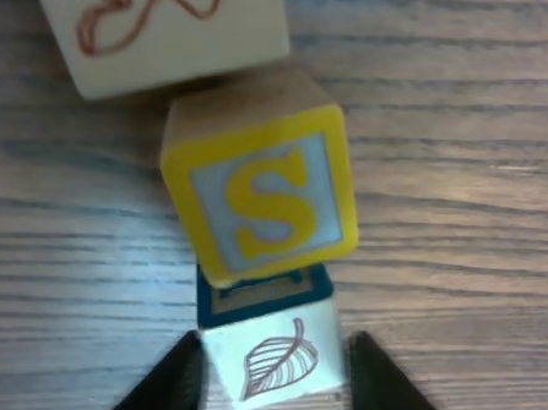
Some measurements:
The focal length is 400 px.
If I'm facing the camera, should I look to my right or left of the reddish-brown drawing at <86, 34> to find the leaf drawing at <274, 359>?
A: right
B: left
B
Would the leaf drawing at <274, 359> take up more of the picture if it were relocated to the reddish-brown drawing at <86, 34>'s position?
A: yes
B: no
A
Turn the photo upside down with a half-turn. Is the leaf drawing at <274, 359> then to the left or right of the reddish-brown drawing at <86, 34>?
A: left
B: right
A
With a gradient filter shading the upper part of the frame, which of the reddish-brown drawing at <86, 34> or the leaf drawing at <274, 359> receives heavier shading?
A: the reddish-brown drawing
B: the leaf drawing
A
